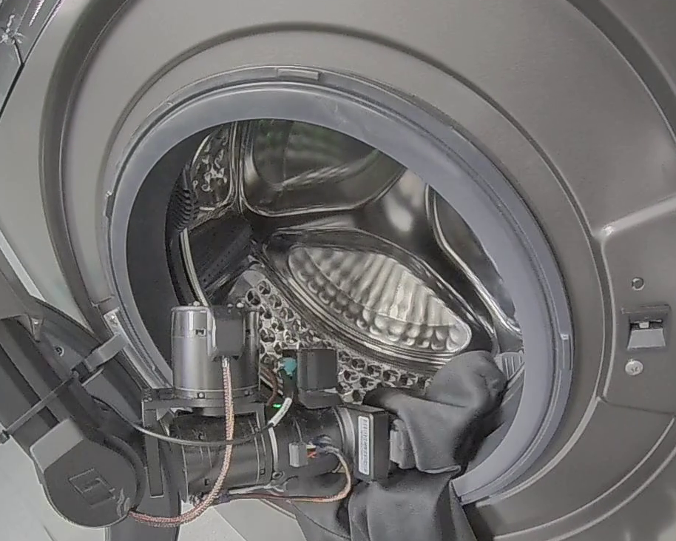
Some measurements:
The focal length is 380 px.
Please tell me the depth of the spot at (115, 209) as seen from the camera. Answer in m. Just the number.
0.242
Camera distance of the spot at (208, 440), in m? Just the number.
0.209
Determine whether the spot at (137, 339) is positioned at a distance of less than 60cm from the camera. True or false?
True
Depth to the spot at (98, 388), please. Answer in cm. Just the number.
30.0
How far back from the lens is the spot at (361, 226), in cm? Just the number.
50.8
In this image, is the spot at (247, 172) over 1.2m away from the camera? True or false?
False
